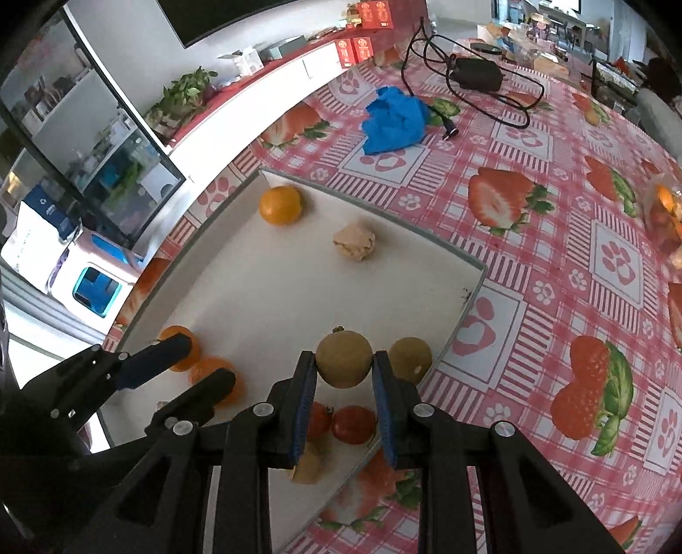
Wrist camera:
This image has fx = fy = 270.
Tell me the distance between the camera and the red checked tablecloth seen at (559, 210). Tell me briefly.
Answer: 17.7 centimetres.
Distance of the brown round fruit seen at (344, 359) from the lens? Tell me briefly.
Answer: Its depth is about 10.8 centimetres.
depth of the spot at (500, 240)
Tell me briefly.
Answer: That's 17.9 centimetres.
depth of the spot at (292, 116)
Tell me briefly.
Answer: Maybe 27.4 centimetres.
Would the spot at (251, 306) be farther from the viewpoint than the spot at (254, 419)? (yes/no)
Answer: yes
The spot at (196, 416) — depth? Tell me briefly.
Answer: Close to 10.4 centimetres.
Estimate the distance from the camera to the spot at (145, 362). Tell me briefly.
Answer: Maybe 12.2 centimetres.
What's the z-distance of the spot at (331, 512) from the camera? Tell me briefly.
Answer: I'd estimate 12.0 centimetres.
